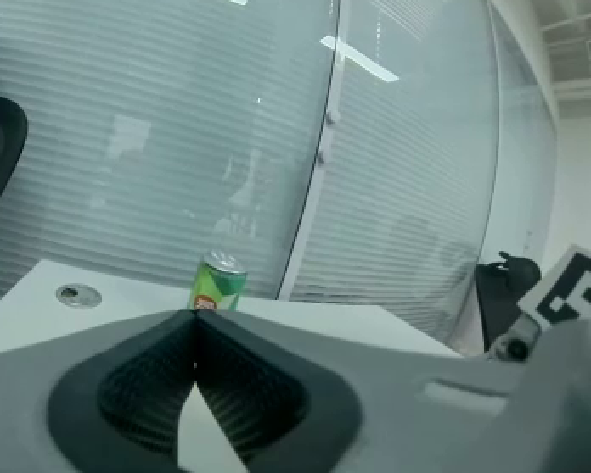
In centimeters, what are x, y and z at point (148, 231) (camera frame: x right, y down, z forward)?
(-27.9, -0.3, 44.1)

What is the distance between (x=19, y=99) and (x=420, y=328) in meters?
1.43

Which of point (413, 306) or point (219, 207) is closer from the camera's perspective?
point (219, 207)

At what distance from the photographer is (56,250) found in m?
0.35

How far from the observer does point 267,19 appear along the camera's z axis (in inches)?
17.98

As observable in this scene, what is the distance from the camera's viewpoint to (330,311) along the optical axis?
0.61m

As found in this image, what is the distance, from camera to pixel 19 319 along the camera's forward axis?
0.17 metres

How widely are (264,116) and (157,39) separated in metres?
0.27

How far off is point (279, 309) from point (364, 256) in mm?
335

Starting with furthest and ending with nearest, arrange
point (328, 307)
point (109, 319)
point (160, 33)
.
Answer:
1. point (328, 307)
2. point (160, 33)
3. point (109, 319)

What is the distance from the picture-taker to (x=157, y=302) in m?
0.36

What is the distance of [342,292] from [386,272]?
0.18 m

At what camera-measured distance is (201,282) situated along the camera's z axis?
1.025ft

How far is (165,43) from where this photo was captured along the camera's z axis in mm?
359

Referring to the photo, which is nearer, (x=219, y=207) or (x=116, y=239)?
(x=116, y=239)

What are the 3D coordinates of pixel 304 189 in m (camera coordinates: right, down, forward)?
(0.024, -0.108, 0.602)

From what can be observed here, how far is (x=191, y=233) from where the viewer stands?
48.9 cm

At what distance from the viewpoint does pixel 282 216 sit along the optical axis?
59.1 cm

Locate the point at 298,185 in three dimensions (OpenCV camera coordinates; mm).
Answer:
(8, -115, 592)

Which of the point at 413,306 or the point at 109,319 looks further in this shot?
the point at 413,306

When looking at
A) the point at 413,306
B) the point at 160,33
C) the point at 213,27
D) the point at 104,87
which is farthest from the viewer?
the point at 413,306

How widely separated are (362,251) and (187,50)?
2.166ft

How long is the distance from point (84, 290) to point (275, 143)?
46.6 centimetres
